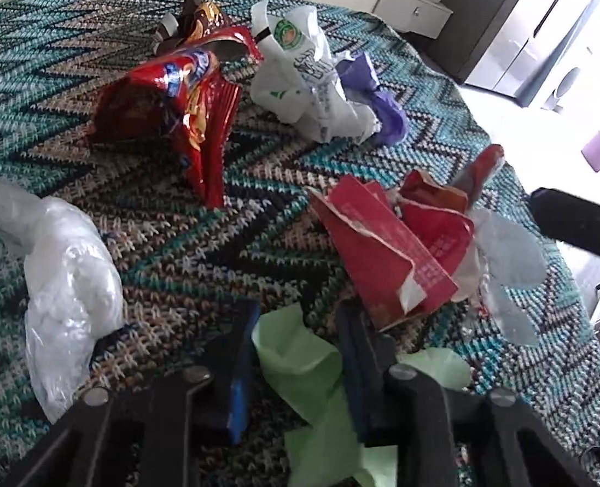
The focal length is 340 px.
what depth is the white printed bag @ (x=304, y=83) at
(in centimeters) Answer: Approximately 16.2 cm.
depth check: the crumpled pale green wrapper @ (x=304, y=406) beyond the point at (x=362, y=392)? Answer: Yes.
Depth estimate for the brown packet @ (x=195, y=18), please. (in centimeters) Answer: Approximately 18.6 cm.
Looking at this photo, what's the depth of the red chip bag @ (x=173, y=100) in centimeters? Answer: Approximately 9.8 cm.
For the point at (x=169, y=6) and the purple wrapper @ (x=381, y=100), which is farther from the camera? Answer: The point at (x=169, y=6).
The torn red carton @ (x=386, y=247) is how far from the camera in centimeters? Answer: Approximately 12.0 cm.
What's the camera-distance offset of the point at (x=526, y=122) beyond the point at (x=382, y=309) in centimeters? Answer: Approximately 184.2 cm.
